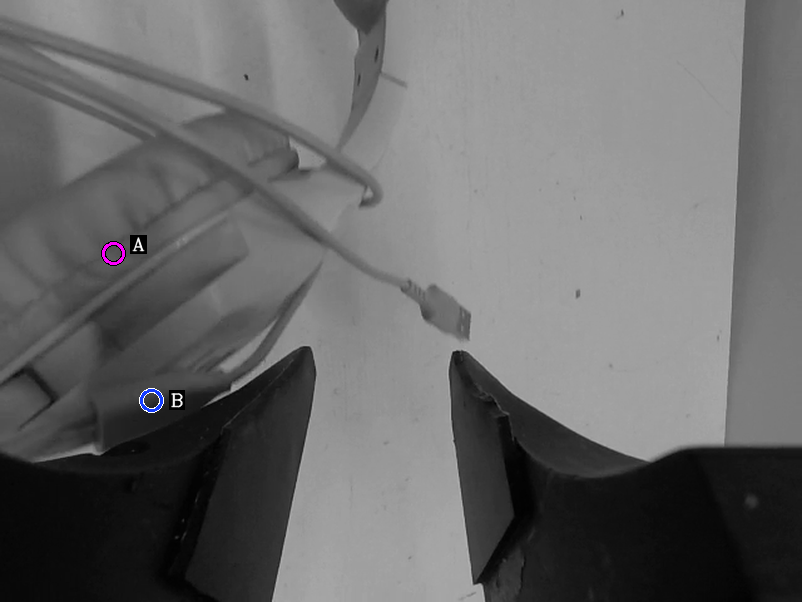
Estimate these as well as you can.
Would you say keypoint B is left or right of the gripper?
In the photo, keypoint B is found to the left of the gripper.
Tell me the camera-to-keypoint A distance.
Looking through the camera, keypoint A is about 10 cm away.
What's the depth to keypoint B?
From the lens, keypoint B is about 10 cm away.
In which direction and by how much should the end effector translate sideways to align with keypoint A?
The left-right offset of keypoint A with respect to the end effector is 5 cm to the left.
